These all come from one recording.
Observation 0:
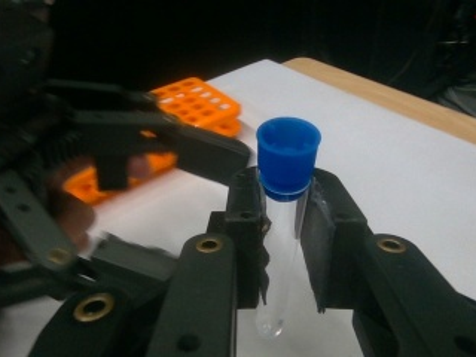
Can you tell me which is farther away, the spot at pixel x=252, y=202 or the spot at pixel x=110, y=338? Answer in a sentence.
I think the spot at pixel x=252, y=202.
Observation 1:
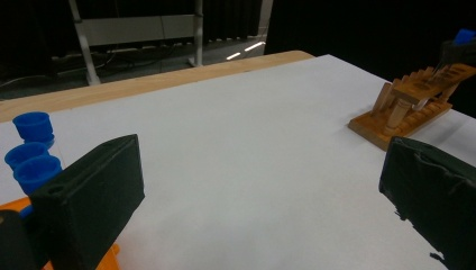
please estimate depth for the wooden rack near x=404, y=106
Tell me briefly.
About 320mm.
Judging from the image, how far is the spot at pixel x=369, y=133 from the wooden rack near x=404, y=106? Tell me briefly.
~60mm
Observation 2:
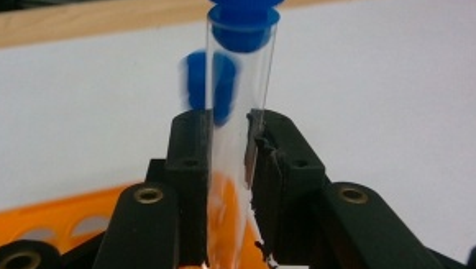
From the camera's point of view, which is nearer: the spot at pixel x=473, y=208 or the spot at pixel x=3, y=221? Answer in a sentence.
The spot at pixel x=3, y=221 is closer.
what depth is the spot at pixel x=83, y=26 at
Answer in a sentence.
The depth is 337mm.
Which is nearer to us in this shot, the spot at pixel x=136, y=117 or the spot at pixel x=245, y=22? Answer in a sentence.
The spot at pixel x=245, y=22 is closest.
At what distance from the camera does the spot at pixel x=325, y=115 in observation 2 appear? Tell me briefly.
Roughly 263mm from the viewpoint.
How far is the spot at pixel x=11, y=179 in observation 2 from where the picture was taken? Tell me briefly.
199mm from the camera.
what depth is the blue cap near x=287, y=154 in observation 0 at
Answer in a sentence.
It's roughly 69mm from the lens.
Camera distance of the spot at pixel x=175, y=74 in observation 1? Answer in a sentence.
Its depth is about 501mm.
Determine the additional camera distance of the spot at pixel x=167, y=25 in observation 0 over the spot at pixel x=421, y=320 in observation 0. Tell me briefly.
1075mm, approximately.
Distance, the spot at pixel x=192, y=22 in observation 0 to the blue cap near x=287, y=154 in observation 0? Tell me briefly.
Looks like 1259mm.
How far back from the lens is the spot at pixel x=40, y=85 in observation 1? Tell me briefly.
1508mm.
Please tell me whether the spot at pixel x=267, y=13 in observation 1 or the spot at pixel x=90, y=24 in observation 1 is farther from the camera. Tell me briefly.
The spot at pixel x=267, y=13 in observation 1.
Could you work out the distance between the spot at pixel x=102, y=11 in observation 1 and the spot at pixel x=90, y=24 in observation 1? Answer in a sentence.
It comes to 258mm.
